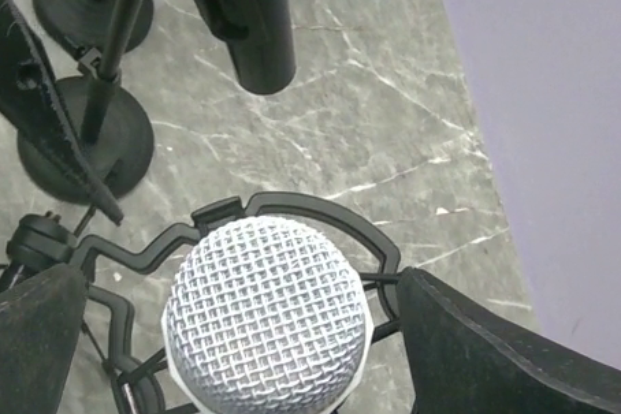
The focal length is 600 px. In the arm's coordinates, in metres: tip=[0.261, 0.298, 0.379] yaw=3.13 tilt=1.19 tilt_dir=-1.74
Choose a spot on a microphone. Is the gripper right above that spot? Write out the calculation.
Microphone: at (267, 323)
Spot straight below the gripper: (236, 282)
Offset right in the picture ~ -0.002 m
Offset up in the picture ~ -0.013 m
Picture right, in the arm's axes = (cos(yaw), sin(yaw)) = (cos(3.13), sin(3.13)) = (-1.000, 0.012)
Picture up, in the arm's axes = (-sin(yaw), cos(yaw)) = (-0.012, -1.000)
Move = offset right * picture right + offset up * picture up = -0.002 * (-1.000, 0.012) + (-0.013) * (-0.012, -1.000) = (0.002, 0.013) m
New position = tip + move = (0.261, 0.298) + (0.002, 0.013) = (0.263, 0.311) m
Distance to move = sqrt(0.002**2 + 0.013**2) = 0.013 m
Lined up (within 0.02 m)? 0.013 < 0.02, so yes
